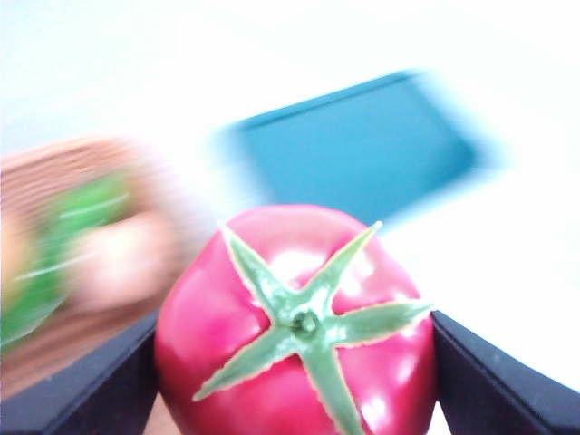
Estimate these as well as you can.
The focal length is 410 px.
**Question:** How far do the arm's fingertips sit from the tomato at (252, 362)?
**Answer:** roughly 4.2 cm

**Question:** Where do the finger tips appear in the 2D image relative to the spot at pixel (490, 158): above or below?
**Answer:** below

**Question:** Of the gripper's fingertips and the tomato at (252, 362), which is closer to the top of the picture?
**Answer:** the gripper's fingertips

